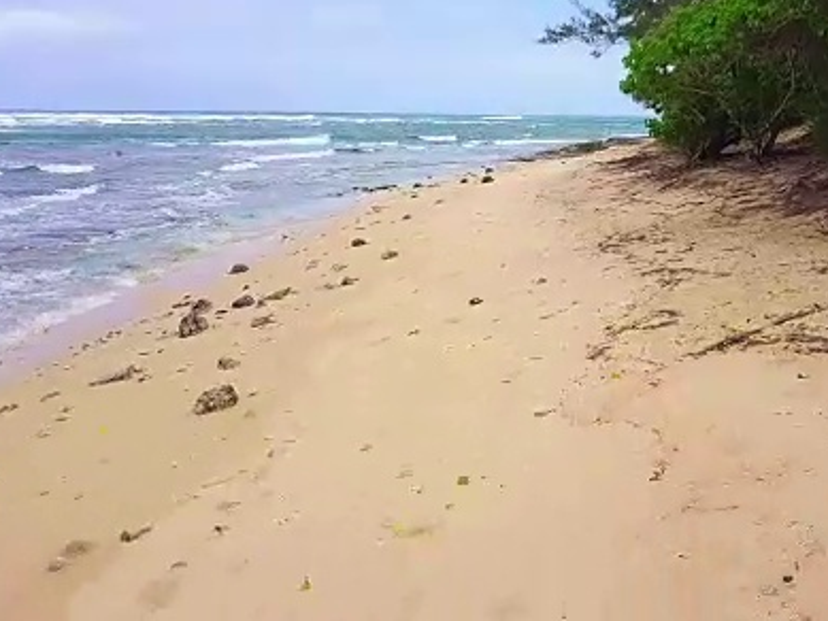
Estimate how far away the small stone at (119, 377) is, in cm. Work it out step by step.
Opposite edges: (90, 386), (137, 366)
Real size ≈ 33.0 cm
Size in pixels = √((137 - 90)² + (386 - 366)²) = 51 px
Focal length ≈ 1170 px
Distance = focal length × real size / size in pixels = 1170 × 33.0 / 51 = 757.1 cm
